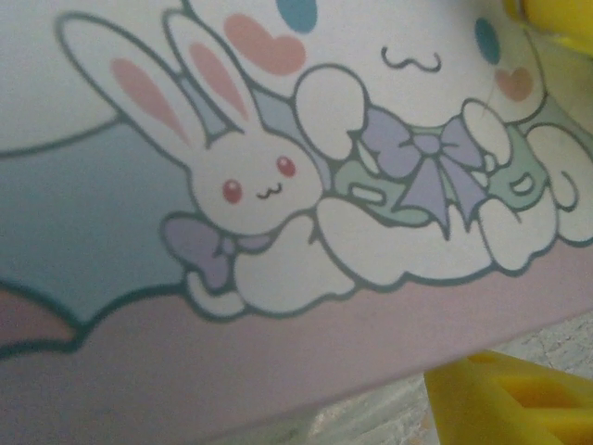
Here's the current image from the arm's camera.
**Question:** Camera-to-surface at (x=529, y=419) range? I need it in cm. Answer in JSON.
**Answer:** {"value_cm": 5.6}

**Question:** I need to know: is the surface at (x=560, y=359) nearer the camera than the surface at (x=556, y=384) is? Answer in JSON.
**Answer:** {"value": false}

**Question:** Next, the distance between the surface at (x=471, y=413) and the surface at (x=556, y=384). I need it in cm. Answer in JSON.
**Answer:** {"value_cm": 1.7}

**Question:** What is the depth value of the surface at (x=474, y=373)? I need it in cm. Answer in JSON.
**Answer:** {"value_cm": 7.1}

